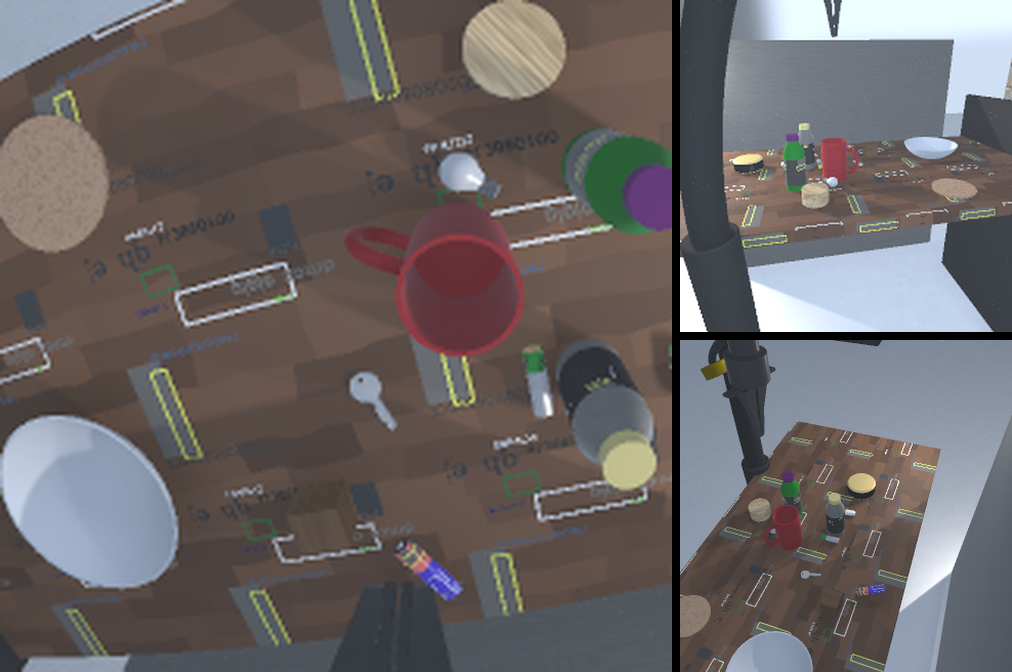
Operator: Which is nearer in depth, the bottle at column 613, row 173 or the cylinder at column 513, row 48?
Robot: The bottle
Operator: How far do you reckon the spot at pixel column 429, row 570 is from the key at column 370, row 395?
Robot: 15.5 centimeters
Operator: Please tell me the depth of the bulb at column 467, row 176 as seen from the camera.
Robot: 39.7 centimeters
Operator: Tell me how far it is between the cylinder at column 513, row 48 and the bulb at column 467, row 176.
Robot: 8.3 centimeters
